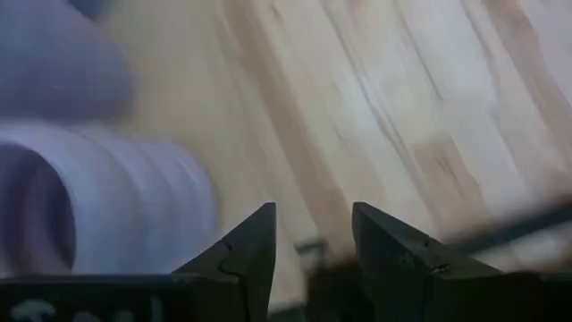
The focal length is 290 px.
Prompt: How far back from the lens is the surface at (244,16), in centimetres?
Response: 36.4 cm

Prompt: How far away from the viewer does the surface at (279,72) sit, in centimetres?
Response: 35.2 cm

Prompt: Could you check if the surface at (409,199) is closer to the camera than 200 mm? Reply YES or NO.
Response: NO

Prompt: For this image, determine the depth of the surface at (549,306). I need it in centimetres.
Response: 3.6 cm

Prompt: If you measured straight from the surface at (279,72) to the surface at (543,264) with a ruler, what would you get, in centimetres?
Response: 34.1 cm

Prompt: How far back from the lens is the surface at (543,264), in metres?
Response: 0.281 m

